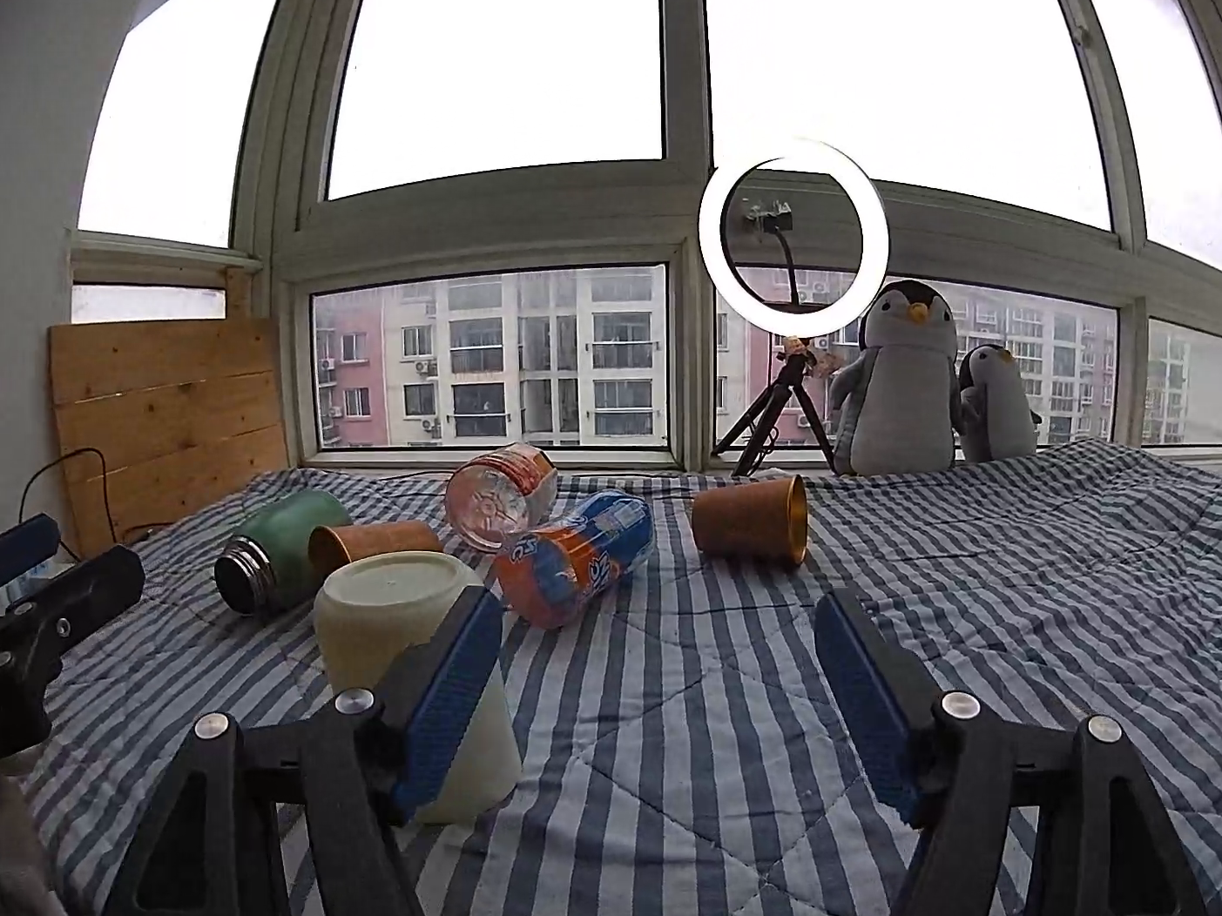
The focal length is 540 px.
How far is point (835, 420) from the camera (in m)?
0.762
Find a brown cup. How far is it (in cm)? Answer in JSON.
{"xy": [757, 518], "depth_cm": 40.9}
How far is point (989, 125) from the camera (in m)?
0.717
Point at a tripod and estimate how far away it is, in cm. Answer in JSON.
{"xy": [766, 408], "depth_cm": 68.4}
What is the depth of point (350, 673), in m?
0.155
